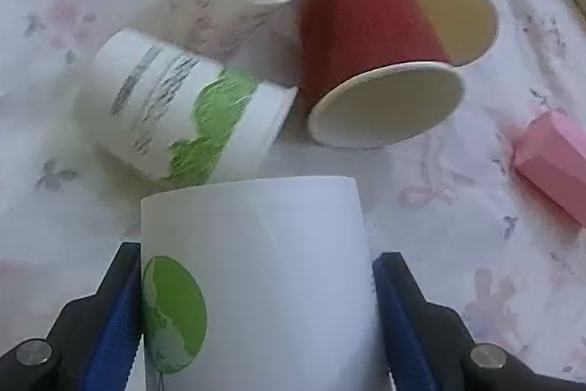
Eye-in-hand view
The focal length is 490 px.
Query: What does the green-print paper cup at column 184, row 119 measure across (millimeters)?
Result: 56 mm
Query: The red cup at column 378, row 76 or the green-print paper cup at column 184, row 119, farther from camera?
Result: The red cup
